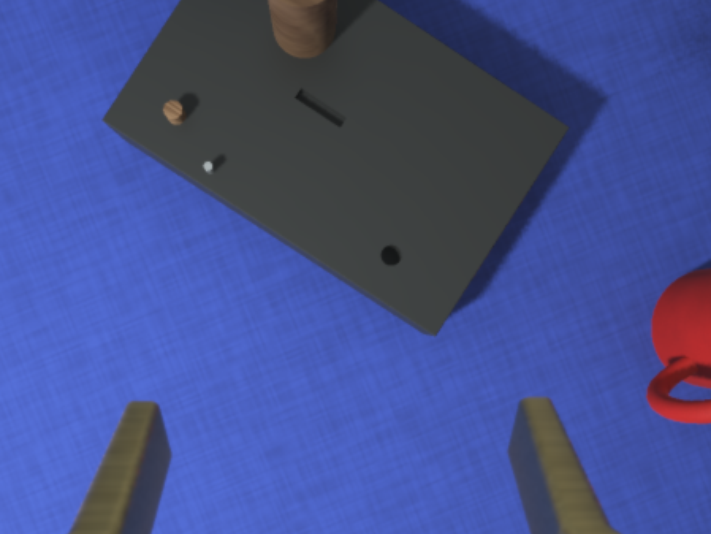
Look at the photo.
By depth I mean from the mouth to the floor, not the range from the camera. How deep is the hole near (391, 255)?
0.011 m
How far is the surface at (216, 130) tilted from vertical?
90 deg
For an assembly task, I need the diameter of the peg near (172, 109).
0.009 m
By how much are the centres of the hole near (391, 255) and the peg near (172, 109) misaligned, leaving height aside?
0.121 m
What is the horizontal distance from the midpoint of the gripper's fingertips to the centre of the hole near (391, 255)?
0.058 m
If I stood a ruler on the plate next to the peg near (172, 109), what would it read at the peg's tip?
0.008 m
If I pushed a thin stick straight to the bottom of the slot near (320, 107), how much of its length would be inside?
0.004 m
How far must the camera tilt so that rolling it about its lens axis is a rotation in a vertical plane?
85 deg
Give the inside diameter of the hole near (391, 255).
0.010 m
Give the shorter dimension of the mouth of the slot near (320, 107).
0.006 m
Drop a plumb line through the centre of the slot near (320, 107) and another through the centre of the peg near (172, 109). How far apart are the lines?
0.068 m
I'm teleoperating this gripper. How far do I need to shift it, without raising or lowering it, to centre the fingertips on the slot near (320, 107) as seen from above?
0.120 m
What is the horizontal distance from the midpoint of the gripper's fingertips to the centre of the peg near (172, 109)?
0.136 m
